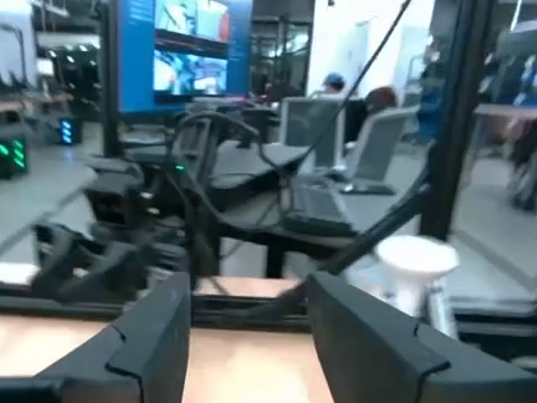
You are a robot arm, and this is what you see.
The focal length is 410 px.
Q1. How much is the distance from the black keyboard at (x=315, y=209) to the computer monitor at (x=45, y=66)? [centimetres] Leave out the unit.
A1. 507.2

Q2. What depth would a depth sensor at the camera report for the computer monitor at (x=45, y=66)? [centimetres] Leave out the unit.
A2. 506.7

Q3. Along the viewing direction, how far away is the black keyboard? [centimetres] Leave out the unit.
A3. 89.2

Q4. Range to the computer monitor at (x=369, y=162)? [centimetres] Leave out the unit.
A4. 160.3

